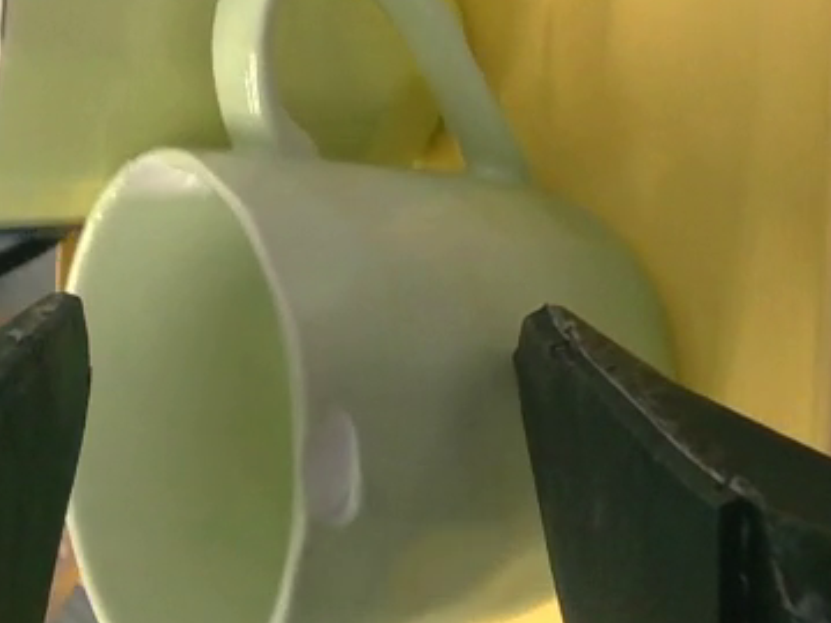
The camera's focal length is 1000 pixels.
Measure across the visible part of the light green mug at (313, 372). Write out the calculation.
Real size ~ 8.9 cm
Opposite edges: (150, 153), (495, 618)
Apparent size = sqrt((495 - 150)**2 + (618 - 153)**2) = 579 px
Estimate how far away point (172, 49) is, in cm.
17.5
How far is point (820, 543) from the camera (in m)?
0.06
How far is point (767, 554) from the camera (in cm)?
6.8
